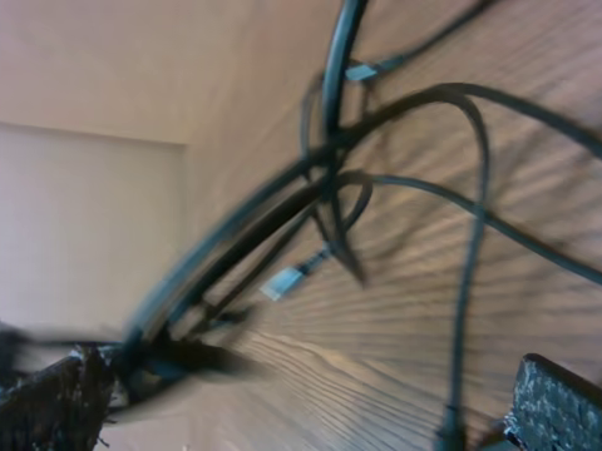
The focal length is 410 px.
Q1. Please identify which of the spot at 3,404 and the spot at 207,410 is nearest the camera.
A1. The spot at 3,404

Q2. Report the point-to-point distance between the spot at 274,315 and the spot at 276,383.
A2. 6.8 centimetres

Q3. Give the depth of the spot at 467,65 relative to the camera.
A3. 18.2 centimetres

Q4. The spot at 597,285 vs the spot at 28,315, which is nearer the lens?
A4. The spot at 597,285

